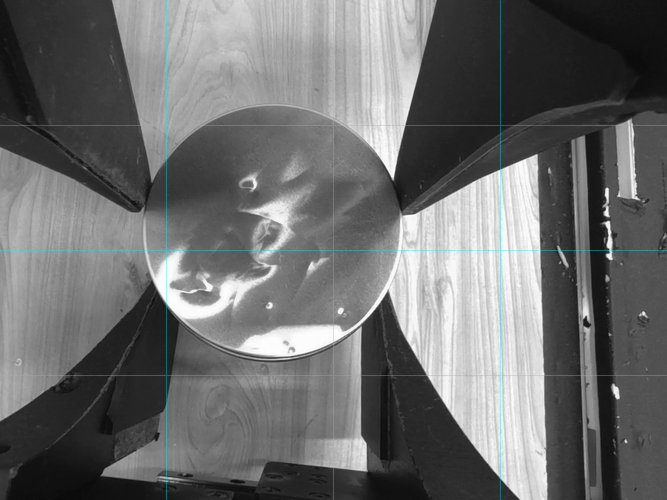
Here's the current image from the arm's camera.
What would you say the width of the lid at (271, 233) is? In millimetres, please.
80 mm
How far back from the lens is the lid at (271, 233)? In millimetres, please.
139 mm
